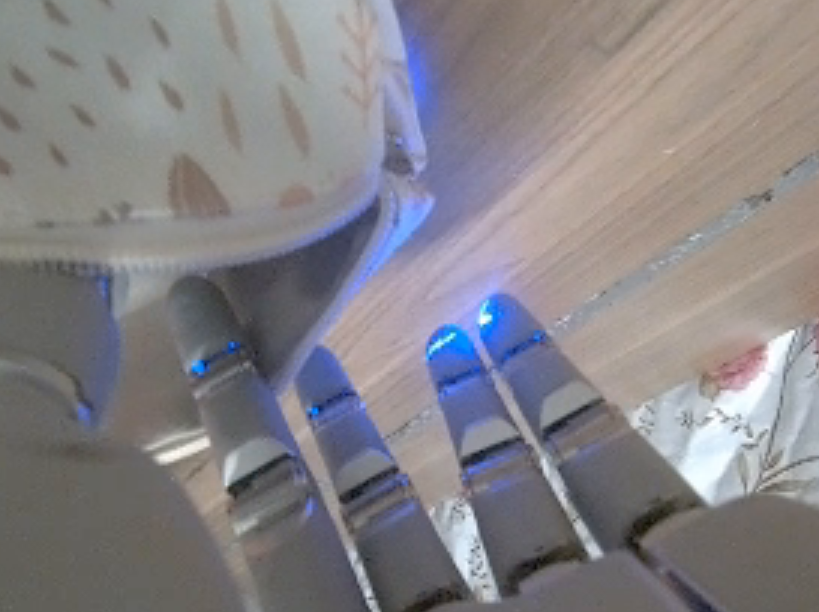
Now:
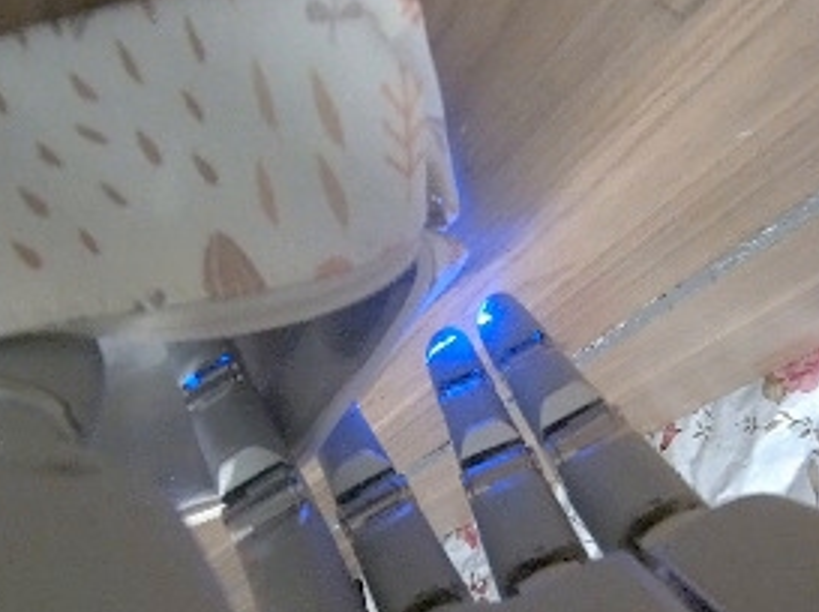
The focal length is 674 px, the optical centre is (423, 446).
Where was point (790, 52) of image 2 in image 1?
[703, 85]
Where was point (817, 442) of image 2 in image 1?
[746, 437]
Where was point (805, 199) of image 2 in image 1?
[726, 210]
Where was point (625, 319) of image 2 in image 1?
[570, 312]
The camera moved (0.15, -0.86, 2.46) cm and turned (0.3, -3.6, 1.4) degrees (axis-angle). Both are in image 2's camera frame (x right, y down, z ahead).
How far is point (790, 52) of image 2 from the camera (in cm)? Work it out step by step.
Match in image 1: (703, 85)
Lens distortion: small, but non-square pixels can throw off triangulation
Depth ≈ 15.4 cm
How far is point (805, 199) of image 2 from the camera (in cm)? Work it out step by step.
Match in image 1: (726, 210)
Lens distortion: small, but non-square pixels can throw off triangulation
Depth ≈ 23.2 cm
